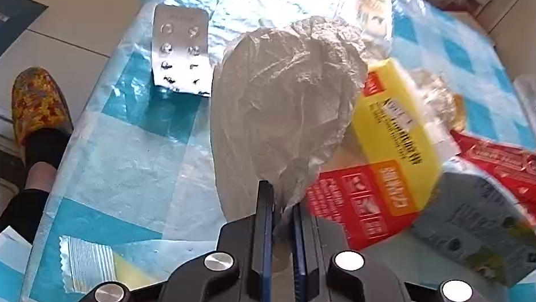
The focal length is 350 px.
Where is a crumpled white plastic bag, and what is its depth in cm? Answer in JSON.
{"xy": [285, 102], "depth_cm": 10.3}
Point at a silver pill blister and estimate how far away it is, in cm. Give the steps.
Pixel: (179, 51)
Edges: (151, 49), (208, 50)
Apparent span = √((208 - 151)² + (50 - 49)²) = 57 px
Actual span ≈ 4.2 cm
Depth = focal length · actual span / apparent span = 350 · 4.2 / 57 = 25.8 cm
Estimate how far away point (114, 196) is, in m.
0.165
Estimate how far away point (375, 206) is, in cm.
18.0
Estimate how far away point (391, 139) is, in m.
0.196
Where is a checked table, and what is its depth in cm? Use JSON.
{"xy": [142, 153], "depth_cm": 18.8}
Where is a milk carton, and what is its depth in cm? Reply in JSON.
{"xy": [477, 222], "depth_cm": 20.7}
